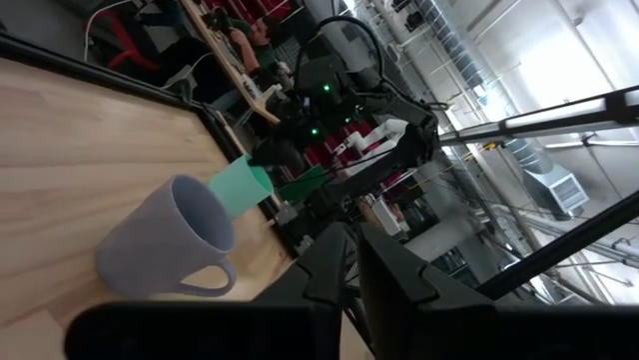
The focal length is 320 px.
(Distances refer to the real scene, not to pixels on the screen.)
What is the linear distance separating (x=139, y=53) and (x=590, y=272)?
4.526 metres

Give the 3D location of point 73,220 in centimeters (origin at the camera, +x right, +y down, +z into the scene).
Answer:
(-22.4, 3.4, 28.9)

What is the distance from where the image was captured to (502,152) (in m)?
3.674

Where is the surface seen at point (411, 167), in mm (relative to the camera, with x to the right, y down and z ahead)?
(211, -36, 756)

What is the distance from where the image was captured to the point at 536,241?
3649 millimetres

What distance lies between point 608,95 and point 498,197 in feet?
8.379

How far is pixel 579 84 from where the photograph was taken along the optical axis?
91.80 inches

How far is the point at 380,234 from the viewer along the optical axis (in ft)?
0.302

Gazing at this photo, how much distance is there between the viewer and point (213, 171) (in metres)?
0.634

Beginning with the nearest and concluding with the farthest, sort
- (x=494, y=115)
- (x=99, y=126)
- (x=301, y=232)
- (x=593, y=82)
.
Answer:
(x=99, y=126) → (x=301, y=232) → (x=593, y=82) → (x=494, y=115)

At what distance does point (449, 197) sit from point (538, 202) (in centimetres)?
130.0

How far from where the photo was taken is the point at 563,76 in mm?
2429

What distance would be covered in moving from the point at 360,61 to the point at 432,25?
1043mm

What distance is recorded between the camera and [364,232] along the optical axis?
3.73 inches

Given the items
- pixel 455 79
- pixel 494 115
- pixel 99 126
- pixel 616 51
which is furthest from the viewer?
pixel 455 79

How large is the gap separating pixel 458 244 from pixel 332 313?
4.844 meters

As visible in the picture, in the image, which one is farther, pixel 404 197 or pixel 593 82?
pixel 404 197

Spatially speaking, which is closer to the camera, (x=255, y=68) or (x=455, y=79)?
(x=255, y=68)

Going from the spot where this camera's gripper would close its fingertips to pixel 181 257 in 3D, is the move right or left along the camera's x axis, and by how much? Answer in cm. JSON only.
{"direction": "left", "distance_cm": 12.9}

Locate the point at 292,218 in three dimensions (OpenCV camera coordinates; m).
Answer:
(-0.070, 0.084, 0.767)

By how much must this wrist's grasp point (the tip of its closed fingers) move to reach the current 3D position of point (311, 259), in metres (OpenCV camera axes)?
(-0.013, -0.001, -0.034)

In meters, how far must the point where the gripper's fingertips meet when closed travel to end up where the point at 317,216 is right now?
0.652

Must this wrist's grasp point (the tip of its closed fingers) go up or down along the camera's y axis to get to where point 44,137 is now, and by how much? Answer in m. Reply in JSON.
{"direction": "up", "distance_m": 0.064}

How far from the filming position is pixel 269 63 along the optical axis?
2340mm

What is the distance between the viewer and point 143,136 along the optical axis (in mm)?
484

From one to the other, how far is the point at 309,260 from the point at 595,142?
3329 mm

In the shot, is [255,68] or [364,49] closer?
[255,68]
